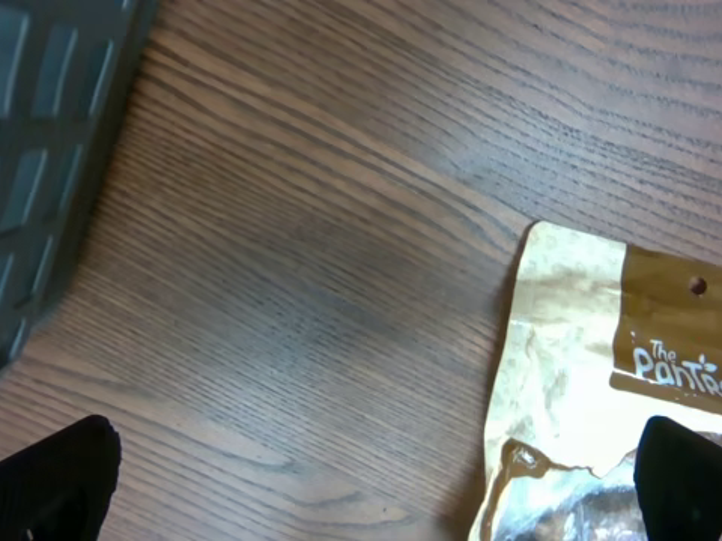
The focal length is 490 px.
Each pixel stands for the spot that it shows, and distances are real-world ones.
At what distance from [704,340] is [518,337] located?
3.15 inches

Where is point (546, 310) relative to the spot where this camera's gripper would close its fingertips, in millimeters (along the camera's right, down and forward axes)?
(77, -17, 109)

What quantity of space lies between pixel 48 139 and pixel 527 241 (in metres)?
0.182

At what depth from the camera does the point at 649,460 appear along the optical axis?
84mm

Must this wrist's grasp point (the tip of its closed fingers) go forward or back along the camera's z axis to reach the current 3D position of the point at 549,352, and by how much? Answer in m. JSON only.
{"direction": "forward", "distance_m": 0.108}

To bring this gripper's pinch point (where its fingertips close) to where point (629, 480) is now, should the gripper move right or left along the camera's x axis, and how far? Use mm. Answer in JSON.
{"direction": "right", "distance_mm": 48}

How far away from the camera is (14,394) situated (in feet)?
0.844

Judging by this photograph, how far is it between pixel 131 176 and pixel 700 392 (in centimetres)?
26.1

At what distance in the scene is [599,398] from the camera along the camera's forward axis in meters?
0.201

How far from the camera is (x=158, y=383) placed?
24.9 centimetres

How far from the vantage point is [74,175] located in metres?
0.177

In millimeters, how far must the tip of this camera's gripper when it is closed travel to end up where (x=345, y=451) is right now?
166

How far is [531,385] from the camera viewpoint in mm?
210

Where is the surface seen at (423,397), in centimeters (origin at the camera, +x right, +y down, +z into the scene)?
(3.1, 6.2, 23.9)

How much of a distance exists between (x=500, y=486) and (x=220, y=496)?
14.7 cm

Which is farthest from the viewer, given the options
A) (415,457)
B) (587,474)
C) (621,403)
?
(415,457)

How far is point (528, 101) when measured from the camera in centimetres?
20.0

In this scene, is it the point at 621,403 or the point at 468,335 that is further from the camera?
the point at 468,335

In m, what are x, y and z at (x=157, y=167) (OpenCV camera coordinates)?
(-0.091, -0.046, 0.220)

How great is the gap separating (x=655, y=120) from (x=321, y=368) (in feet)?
0.602

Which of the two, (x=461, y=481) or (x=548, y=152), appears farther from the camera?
(x=461, y=481)

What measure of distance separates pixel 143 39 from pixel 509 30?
0.493 ft

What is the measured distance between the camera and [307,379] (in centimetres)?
24.1

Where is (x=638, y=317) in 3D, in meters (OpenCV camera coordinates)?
(0.117, 0.020, 0.203)

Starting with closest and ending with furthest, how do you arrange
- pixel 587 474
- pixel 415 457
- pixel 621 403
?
pixel 621 403 < pixel 587 474 < pixel 415 457

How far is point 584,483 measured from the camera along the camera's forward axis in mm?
225

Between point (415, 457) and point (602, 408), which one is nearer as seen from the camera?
point (602, 408)
